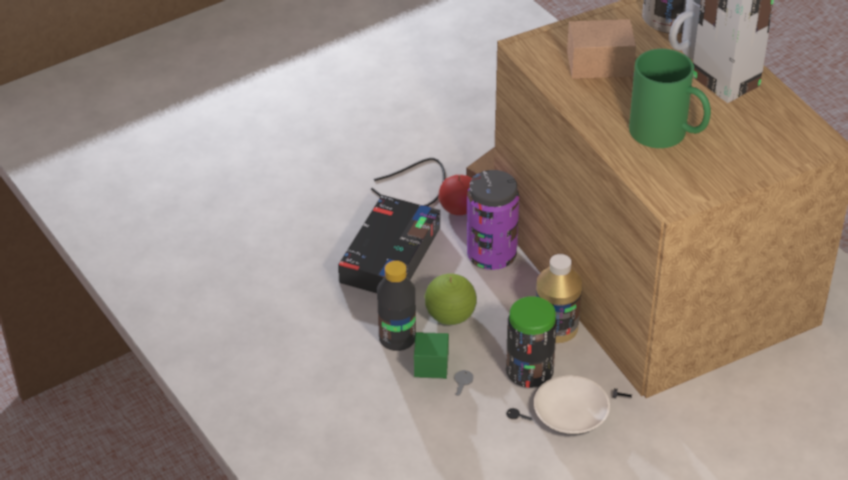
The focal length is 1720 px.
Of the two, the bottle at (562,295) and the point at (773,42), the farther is the point at (773,42).
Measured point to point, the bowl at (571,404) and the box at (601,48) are 50 centimetres apart.
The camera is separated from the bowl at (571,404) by 244 centimetres.
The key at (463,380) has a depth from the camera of 247 centimetres.
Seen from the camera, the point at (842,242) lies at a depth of 378 centimetres.
